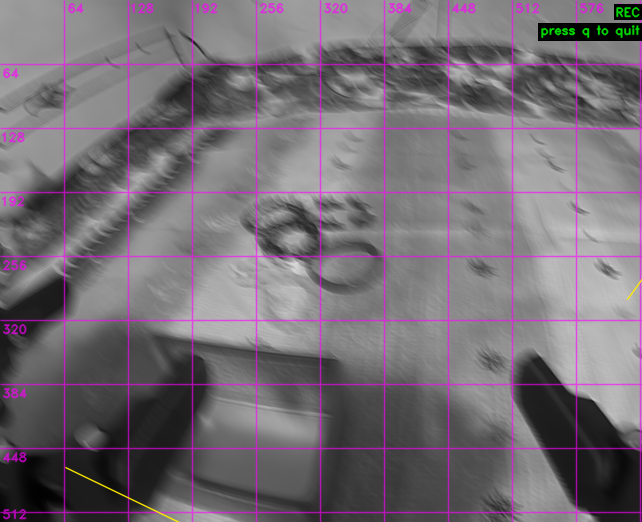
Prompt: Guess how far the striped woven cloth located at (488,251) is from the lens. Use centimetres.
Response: 36.7

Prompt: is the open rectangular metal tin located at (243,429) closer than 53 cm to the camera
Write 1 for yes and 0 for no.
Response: 1

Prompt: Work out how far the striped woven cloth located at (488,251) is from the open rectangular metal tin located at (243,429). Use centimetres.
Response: 29.2

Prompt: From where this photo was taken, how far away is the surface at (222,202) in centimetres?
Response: 52.6

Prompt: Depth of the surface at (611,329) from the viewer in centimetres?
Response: 25.5

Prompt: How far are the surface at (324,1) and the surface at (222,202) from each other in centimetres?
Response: 87.5

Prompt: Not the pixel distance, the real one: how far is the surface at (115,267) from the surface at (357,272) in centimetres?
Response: 31.0

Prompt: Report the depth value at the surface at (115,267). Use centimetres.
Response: 43.6

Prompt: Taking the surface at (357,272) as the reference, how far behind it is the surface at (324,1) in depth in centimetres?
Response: 61.5

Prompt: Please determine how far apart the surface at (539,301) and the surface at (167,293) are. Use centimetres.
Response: 37.3

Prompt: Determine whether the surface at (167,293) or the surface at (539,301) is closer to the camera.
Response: surface at (539,301)

